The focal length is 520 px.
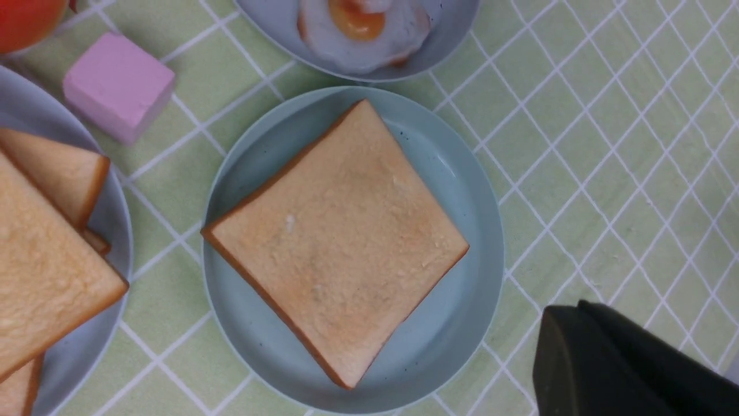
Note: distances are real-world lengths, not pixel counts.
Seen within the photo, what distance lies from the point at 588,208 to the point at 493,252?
10.8 centimetres

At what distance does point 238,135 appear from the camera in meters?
0.297

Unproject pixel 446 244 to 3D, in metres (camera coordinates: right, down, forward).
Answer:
(0.045, 0.018, 0.318)

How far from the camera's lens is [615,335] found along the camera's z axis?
0.333 feet

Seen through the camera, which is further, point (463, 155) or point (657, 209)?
point (657, 209)

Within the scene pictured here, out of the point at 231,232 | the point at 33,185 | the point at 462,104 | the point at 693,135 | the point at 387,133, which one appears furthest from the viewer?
the point at 693,135

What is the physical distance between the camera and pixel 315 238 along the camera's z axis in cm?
26.9

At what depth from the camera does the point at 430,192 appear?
1.028 feet

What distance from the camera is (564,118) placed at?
0.401 metres

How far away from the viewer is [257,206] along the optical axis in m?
0.253

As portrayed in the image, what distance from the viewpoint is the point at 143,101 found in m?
0.245

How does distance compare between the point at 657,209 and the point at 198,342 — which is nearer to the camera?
the point at 198,342

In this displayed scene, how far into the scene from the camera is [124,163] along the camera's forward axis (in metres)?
0.271

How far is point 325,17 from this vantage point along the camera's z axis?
1.052ft

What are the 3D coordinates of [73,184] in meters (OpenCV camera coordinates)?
(-0.130, -0.013, 0.228)

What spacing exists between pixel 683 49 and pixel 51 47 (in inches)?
19.36

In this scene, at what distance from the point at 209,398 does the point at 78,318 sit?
9.0cm

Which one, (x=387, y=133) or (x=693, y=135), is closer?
(x=387, y=133)

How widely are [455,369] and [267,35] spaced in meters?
0.223

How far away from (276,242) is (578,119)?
0.884 ft

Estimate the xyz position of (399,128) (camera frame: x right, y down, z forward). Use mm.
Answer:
(18, -55, 334)

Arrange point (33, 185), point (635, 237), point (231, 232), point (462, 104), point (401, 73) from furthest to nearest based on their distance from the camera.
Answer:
point (635, 237) → point (462, 104) → point (401, 73) → point (231, 232) → point (33, 185)

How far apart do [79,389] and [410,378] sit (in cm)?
17.5
